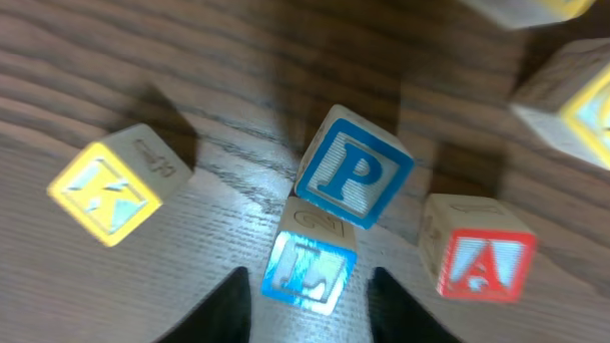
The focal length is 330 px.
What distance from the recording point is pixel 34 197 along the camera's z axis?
151 mm

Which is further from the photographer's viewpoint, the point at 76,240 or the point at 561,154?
the point at 76,240

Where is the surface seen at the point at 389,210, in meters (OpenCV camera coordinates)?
(0.037, 0.017, 0.142)

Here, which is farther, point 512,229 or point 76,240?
point 76,240

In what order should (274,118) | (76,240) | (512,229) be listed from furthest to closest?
(76,240) → (274,118) → (512,229)

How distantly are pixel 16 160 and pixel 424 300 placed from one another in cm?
19.9

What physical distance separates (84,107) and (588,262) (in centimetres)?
23.1

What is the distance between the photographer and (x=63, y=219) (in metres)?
0.154

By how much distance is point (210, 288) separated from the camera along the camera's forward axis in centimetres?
16.2

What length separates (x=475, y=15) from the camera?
115 mm

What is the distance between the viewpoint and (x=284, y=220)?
0.398 ft

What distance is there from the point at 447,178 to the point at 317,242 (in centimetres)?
6.3

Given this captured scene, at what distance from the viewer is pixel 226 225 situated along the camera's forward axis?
5.89 inches

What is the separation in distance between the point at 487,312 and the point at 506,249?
2.56 inches

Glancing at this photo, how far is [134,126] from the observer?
0.422 feet

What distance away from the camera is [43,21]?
0.409 ft

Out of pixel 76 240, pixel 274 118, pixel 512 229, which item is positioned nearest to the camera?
pixel 512 229

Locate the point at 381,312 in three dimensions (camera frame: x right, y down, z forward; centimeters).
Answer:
(1.8, 3.4, 7.7)

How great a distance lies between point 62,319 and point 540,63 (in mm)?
256

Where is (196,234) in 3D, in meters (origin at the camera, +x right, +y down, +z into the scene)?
(-0.051, 0.029, 0.152)

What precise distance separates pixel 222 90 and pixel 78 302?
0.139m

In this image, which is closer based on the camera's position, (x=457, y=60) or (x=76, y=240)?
(x=457, y=60)

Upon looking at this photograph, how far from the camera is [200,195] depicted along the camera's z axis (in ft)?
0.476
